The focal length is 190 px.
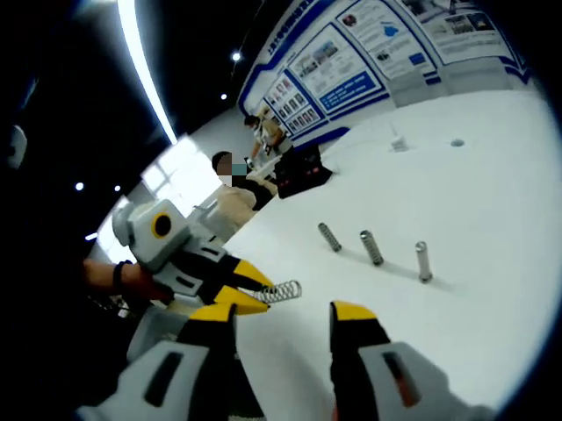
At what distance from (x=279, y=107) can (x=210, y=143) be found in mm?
1947

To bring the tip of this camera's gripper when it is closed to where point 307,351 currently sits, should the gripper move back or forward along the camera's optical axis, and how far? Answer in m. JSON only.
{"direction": "forward", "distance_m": 0.055}

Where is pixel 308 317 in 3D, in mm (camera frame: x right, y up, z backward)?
(34, -138, -225)

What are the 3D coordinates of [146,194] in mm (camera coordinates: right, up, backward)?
(-3352, 565, -3564)

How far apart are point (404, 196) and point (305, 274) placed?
8.97 inches

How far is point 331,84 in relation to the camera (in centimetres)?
199.6

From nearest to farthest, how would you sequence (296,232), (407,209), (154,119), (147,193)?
(407,209) → (296,232) → (154,119) → (147,193)

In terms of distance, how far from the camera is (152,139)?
3156 mm

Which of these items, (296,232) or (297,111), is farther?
(297,111)

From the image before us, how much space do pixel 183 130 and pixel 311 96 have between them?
10.348ft

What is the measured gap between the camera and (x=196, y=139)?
385.7 centimetres

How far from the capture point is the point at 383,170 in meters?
0.397

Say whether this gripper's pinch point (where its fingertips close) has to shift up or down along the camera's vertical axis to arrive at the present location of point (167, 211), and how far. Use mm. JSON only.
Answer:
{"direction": "up", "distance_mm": 68}

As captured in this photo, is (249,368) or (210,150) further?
(210,150)

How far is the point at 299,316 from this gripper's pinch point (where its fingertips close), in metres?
0.139

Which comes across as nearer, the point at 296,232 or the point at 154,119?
the point at 296,232

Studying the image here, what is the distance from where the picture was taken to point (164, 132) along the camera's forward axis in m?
3.312

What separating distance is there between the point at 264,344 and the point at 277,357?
38 millimetres

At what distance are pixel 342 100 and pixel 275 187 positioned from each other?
1860mm

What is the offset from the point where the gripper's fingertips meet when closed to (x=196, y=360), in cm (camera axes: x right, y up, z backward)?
(-3.7, 0.8, 7.7)

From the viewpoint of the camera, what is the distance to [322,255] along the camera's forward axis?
315 millimetres

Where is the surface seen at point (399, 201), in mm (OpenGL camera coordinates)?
(207, 29, -281)

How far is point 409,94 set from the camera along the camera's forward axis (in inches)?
45.18

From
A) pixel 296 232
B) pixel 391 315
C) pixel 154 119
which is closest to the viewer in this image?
pixel 391 315

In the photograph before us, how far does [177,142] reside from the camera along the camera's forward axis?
366.6 cm

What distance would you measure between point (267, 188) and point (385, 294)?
1.153 meters

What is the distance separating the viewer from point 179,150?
147.18 inches
